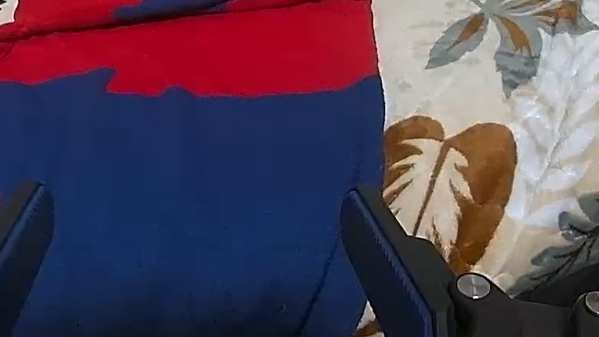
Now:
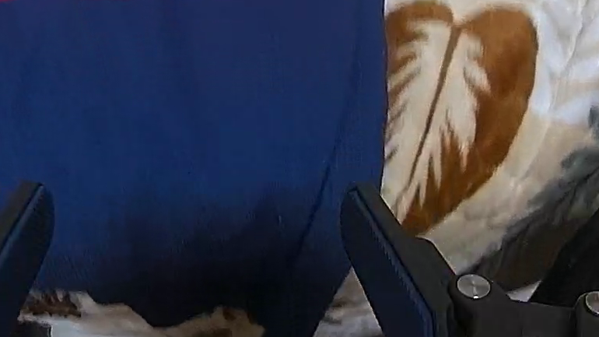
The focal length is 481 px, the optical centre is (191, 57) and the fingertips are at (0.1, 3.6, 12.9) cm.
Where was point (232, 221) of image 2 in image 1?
[238, 307]
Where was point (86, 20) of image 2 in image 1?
[111, 114]
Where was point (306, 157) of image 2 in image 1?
[307, 255]
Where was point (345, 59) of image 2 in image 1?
[348, 167]
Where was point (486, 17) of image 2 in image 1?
[473, 134]
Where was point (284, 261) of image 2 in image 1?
out of view
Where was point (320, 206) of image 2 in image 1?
[319, 298]
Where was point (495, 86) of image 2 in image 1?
[476, 196]
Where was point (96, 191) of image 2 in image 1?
[114, 272]
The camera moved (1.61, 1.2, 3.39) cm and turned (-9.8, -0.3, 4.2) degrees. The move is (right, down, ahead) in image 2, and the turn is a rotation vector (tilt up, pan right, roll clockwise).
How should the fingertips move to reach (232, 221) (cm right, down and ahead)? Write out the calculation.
In image 1: (238, 307)
Lens distortion: too large to triangulate
Depth: about 21.4 cm
Right of the camera: about 1.9 cm
Down from the camera: about 7.6 cm
Offset = (right, down, depth) - fingertips = (1.9, 7.6, 21.4) - (0.1, 3.6, 12.9) = (1.8, 4.0, 8.5) cm
Would the fingertips close on that exact spot? no
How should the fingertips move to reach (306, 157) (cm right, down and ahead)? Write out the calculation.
In image 1: (307, 255)
Lens distortion: too large to triangulate
Depth: about 21.3 cm
Right of the camera: about 5.3 cm
Down from the camera: about 4.6 cm
Offset = (right, down, depth) - fingertips = (5.3, 4.6, 21.3) - (0.1, 3.6, 12.9) = (5.2, 1.0, 8.4) cm
Would the fingertips close on that exact spot? no
